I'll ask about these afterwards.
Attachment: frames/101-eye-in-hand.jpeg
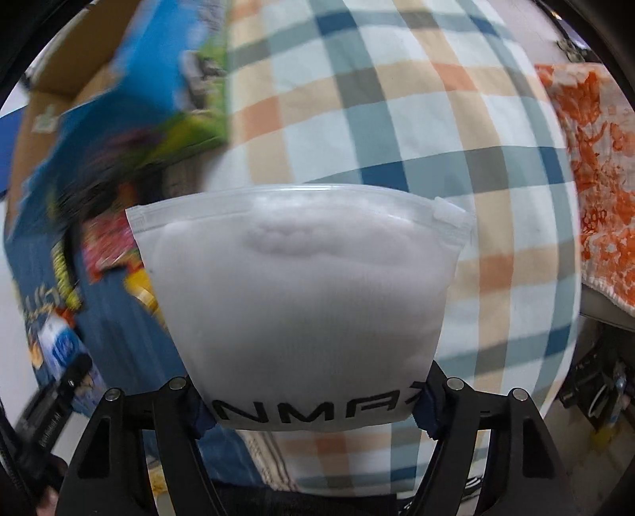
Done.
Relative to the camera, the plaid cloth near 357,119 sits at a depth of 131 mm.
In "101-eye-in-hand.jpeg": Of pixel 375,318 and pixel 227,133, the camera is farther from pixel 227,133.
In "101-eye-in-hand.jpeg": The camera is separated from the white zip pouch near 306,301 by 63 mm.
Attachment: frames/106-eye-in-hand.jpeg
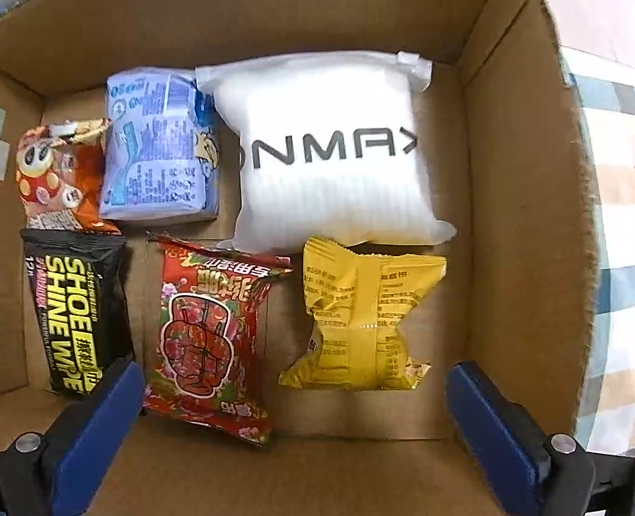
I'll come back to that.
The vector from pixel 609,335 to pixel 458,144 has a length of 171 mm.
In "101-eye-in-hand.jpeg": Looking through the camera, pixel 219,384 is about 71 mm away.
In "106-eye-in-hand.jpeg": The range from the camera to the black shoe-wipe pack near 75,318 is 200 mm.
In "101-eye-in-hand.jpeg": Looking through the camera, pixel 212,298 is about 62 mm away.
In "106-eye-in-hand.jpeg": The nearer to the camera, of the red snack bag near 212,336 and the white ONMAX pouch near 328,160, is the white ONMAX pouch.
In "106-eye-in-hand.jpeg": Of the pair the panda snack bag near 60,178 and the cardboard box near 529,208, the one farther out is the panda snack bag.
